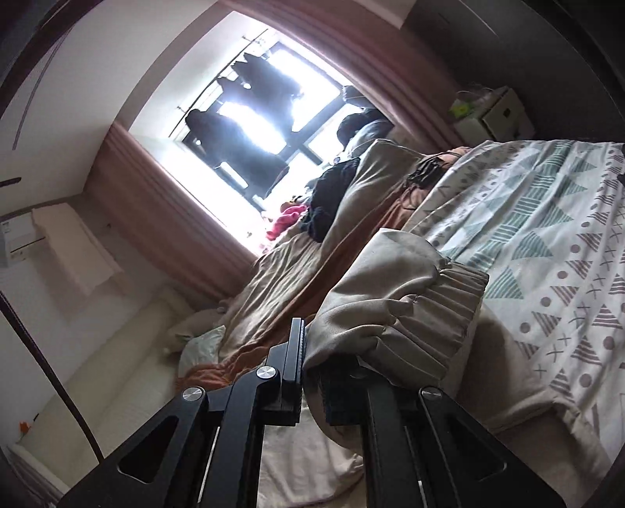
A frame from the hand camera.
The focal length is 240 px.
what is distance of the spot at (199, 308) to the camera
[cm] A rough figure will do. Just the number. 178
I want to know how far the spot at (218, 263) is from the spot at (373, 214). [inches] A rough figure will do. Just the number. 47
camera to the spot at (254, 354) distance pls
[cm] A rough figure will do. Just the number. 89
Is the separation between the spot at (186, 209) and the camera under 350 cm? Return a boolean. true
